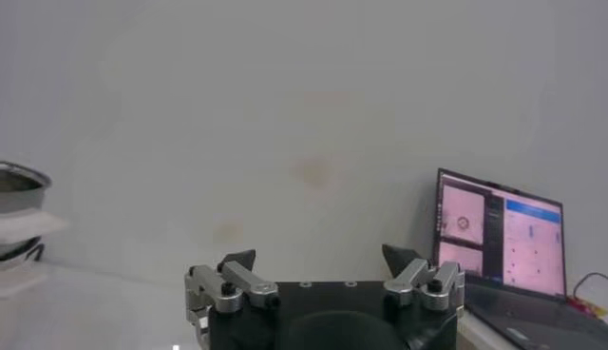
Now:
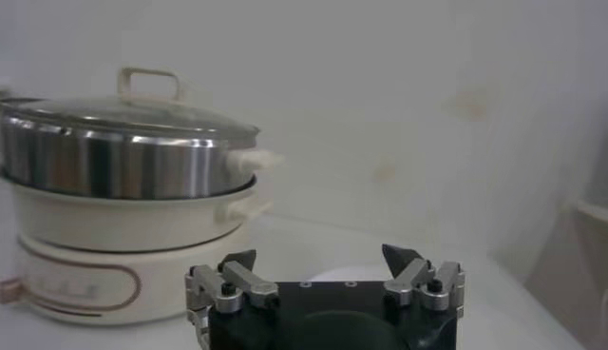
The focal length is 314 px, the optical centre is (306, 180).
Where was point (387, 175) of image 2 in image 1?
[231, 233]
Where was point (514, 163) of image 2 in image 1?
[348, 228]
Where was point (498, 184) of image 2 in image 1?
[334, 248]
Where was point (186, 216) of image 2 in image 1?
out of view
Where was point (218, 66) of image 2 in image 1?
[48, 97]
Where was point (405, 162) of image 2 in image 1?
[250, 221]
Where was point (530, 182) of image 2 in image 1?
[361, 246]
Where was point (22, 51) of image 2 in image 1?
out of view
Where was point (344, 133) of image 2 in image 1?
[189, 187]
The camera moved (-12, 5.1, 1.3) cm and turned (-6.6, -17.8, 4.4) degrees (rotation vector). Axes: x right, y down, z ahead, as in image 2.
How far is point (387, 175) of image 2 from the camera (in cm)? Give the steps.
In image 1: (231, 233)
Lens distortion: small
With the camera's turn undone = (231, 233) rotated by (6.6, 17.8, -4.4) degrees = (333, 197)
Shift in x = 333 - 387 = -54 px
Pixels from centre = 333 - 306 = 27 px
Depth = (focal length × move right - pixels from centre × move ahead) / shift = (314 × (-12) - 27 × 1.3) / (-54) = (-3768 - 35.1) / (-54) = -3803.1 / (-54) = 70.4 cm
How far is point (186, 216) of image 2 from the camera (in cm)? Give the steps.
In image 1: out of view, so can't triangulate
Depth ≈ 33.1 cm
